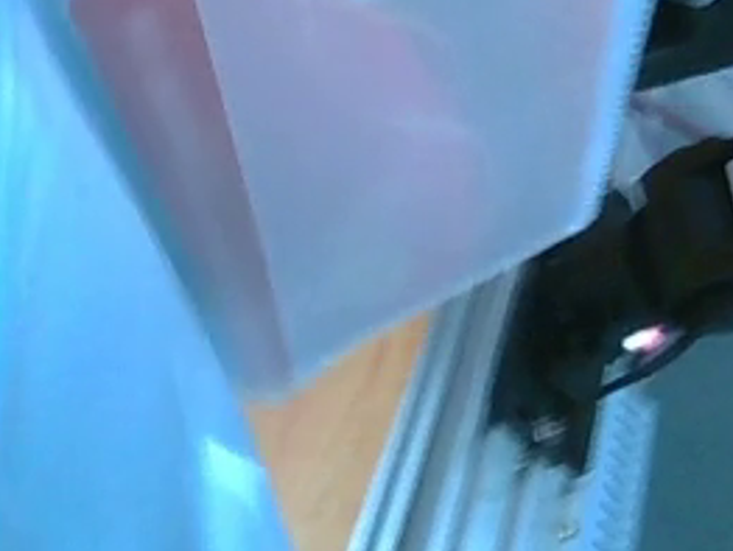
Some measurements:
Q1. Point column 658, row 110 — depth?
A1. 0.734 m.

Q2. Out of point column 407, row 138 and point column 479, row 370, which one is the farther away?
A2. Point column 479, row 370.

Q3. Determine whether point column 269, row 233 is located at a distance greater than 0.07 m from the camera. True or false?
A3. True.

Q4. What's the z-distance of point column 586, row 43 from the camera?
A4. 0.120 m.

